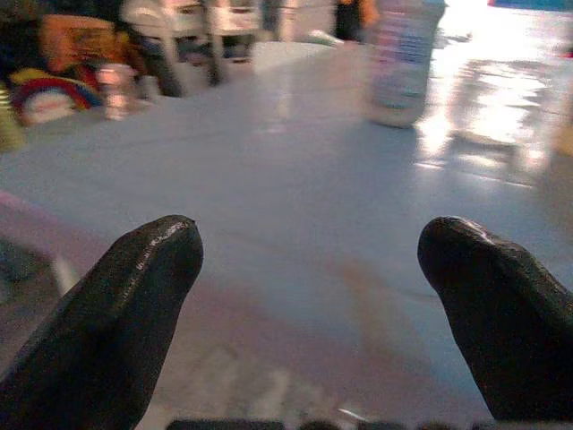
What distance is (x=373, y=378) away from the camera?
0.429 ft

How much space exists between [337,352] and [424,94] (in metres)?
0.248

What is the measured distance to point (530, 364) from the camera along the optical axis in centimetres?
6.6

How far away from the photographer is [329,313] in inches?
5.68

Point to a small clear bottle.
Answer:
(402, 58)

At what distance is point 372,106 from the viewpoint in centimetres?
34.5

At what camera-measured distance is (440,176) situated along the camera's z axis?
25.1cm

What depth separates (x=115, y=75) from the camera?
99.5 centimetres

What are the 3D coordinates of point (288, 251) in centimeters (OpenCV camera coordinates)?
(0.0, 1.8, 17.5)

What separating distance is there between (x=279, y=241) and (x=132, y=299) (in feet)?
0.388

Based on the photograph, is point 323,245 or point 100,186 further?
point 100,186

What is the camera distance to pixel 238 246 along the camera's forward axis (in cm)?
17.9

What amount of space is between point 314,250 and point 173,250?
0.332 feet

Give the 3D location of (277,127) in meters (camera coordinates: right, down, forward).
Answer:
(-0.010, -0.077, 0.327)

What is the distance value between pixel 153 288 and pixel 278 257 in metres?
0.099

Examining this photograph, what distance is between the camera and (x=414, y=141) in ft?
1.018

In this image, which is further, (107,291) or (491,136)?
(491,136)

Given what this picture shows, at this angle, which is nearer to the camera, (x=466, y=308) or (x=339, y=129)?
(x=466, y=308)
